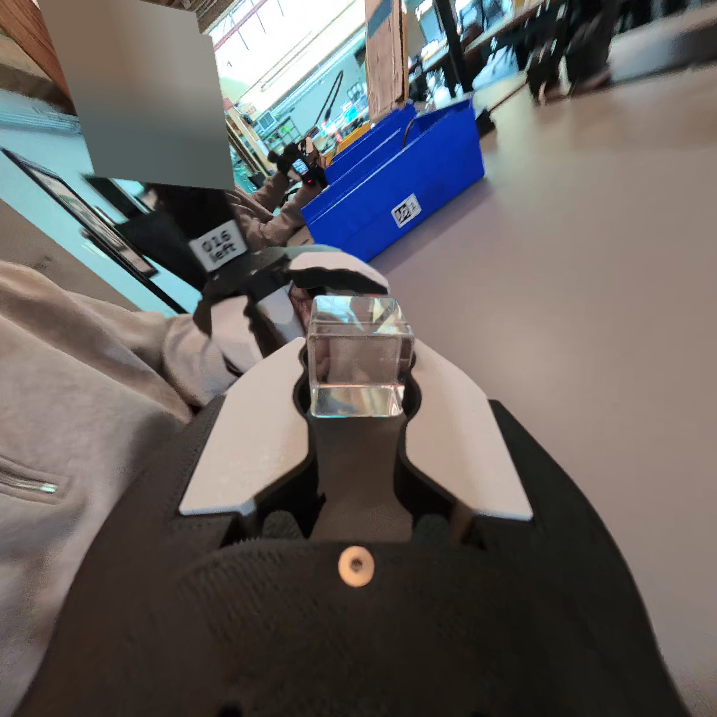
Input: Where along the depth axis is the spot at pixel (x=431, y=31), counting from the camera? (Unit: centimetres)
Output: Somewhere near 362.8 cm.
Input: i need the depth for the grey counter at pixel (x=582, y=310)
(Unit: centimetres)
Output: It's roughly 21.1 cm from the lens.
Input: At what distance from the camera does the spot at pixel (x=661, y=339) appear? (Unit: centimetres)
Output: Looks like 17.0 cm.
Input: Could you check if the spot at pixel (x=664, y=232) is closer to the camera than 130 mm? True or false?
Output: false
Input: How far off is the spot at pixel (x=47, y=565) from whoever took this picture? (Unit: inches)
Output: Its depth is about 7.4 in.
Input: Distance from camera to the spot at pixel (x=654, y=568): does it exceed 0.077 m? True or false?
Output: true
